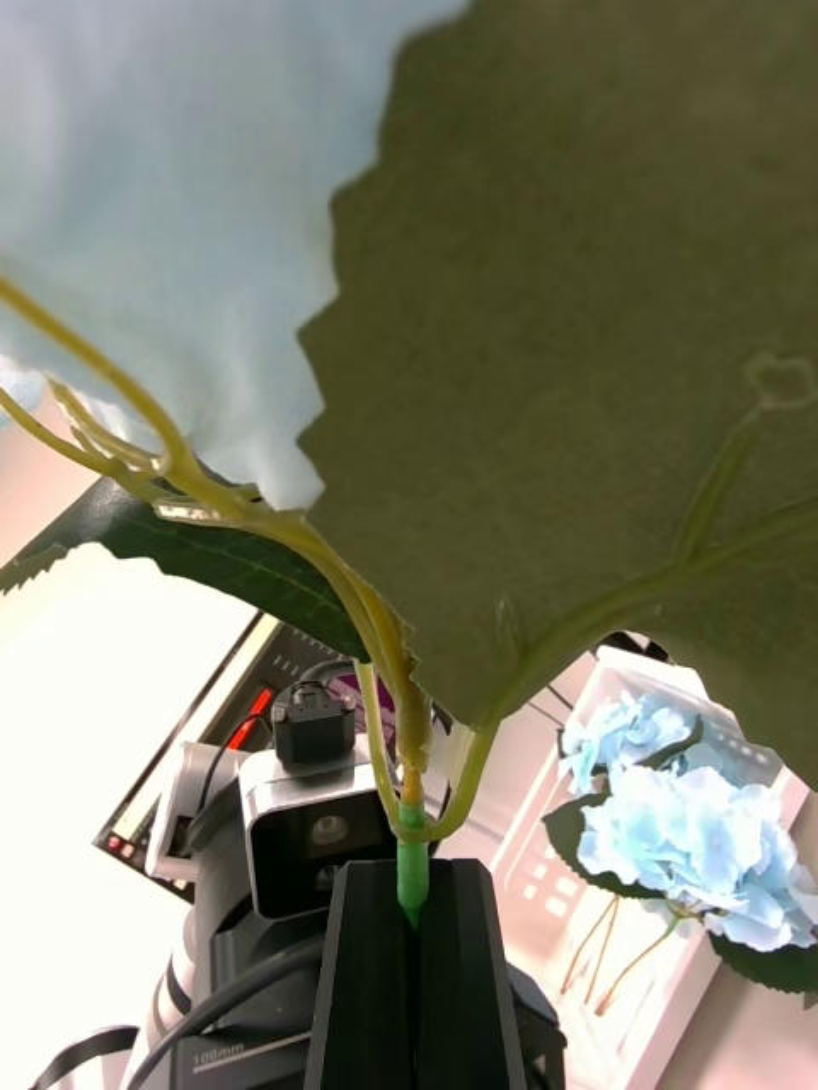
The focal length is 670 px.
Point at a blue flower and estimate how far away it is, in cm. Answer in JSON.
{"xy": [711, 849], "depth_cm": 44.5}
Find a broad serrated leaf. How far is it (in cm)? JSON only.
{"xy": [566, 826], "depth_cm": 53.0}
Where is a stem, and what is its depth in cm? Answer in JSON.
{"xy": [605, 1000], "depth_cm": 60.8}
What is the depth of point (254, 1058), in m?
0.172
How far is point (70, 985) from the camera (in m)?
1.551
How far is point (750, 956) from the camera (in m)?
0.432
